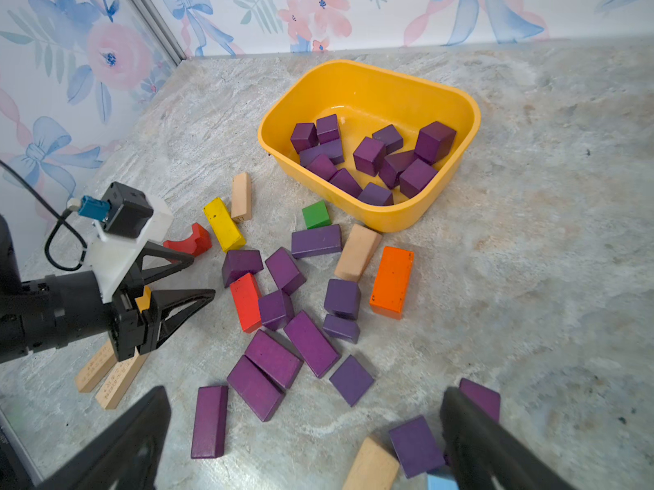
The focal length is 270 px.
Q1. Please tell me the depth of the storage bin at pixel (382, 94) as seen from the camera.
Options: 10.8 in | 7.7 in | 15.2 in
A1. 15.2 in

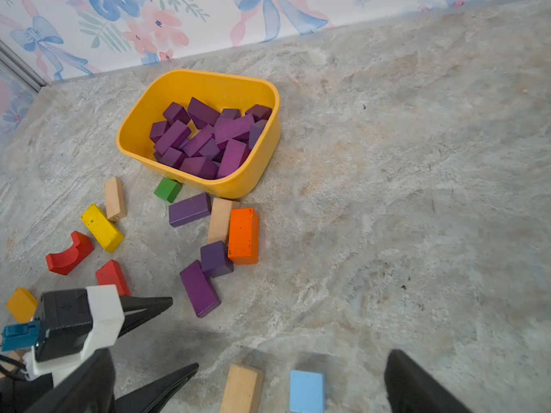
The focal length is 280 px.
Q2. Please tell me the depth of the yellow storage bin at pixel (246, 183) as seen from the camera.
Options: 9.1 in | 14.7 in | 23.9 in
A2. 14.7 in

